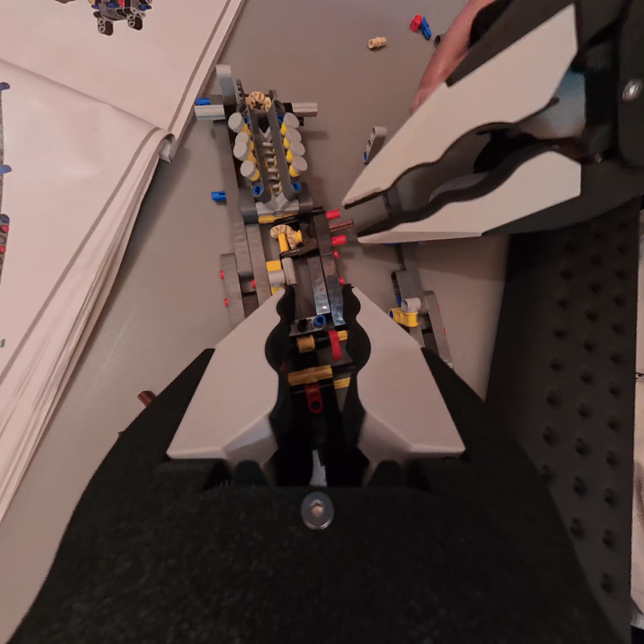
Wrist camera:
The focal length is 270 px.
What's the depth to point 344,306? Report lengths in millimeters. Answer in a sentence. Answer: Point 344,306 is at a depth of 137 millimeters.
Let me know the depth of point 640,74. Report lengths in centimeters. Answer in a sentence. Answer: The depth of point 640,74 is 9.5 centimeters.
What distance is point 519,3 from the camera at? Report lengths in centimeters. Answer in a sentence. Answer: The camera is separated from point 519,3 by 9.2 centimeters.
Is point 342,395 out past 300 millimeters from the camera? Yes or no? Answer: No
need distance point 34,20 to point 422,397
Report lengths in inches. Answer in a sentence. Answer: A straight line from point 34,20 to point 422,397 would be 11.2 inches long.
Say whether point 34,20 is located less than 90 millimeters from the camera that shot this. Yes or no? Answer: No
